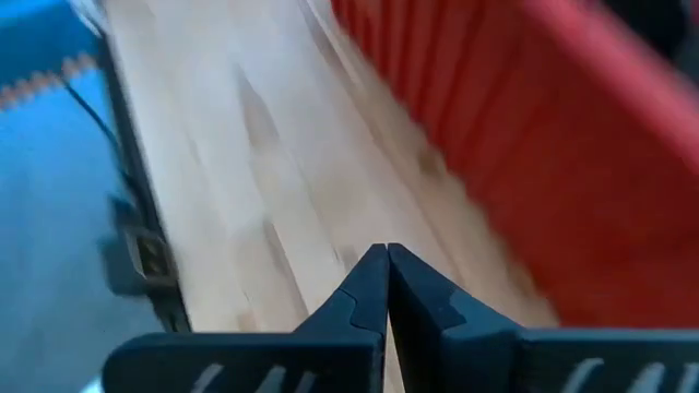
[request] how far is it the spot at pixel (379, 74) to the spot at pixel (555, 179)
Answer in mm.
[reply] 228 mm
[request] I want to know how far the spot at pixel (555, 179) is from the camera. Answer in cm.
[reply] Its depth is about 20.7 cm.
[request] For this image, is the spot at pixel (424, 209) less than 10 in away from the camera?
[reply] no
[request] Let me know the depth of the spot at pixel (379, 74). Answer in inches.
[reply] Roughly 14.9 in.
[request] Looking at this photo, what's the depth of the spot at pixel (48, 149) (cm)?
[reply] Approximately 36.7 cm.
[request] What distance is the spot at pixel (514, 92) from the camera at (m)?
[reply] Estimated at 0.200 m.
